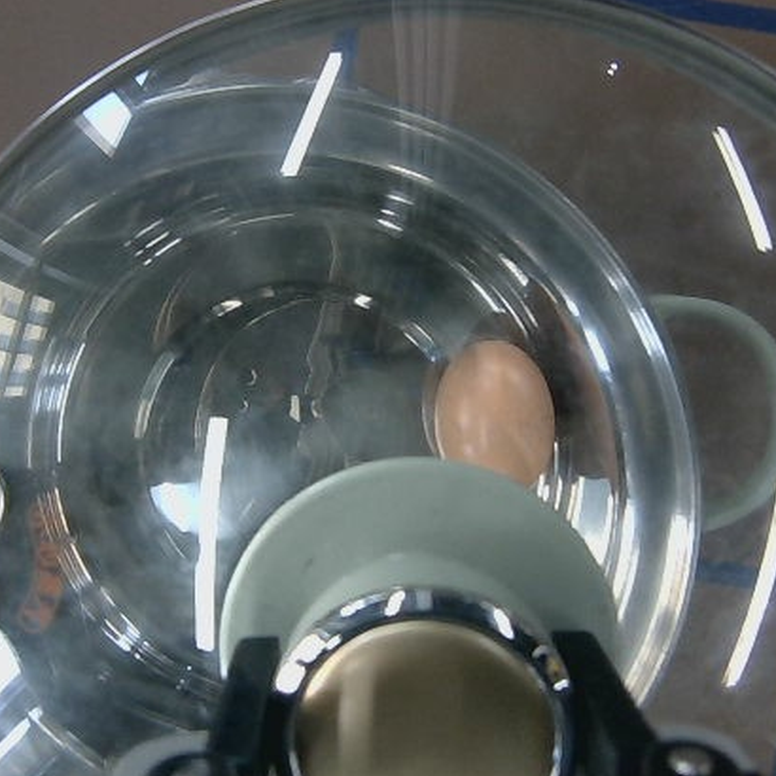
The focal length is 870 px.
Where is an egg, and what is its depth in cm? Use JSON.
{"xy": [496, 419], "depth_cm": 26.9}
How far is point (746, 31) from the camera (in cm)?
37.1
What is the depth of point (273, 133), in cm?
20.6
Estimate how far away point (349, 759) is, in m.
0.126
